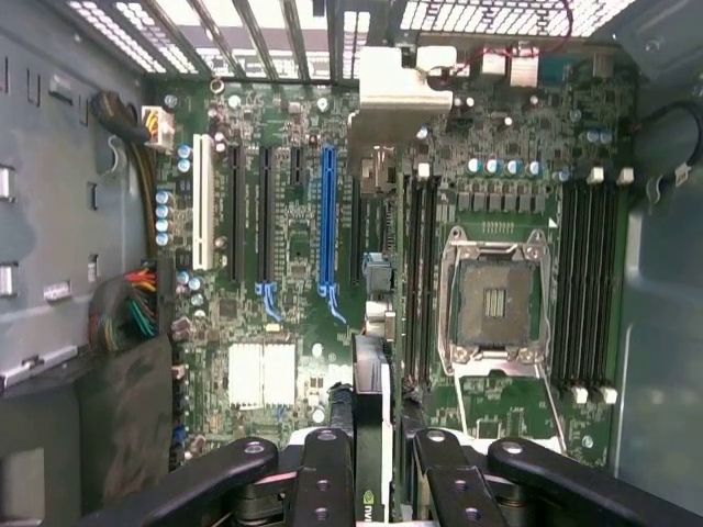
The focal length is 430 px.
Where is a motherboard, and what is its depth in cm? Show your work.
Pixel: (281, 242)
Endpoints: (160, 250), (620, 263)
Apparent span = √((620 − 160)² + (263 − 250)²) = 460 px
Physical span ≈ 31.6 cm
Depth = focal length × physical span / apparent span = 430 × 31.6 / 460 = 29.5 cm
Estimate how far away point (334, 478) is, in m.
0.086
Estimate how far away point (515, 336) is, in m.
0.298
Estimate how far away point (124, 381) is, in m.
0.216
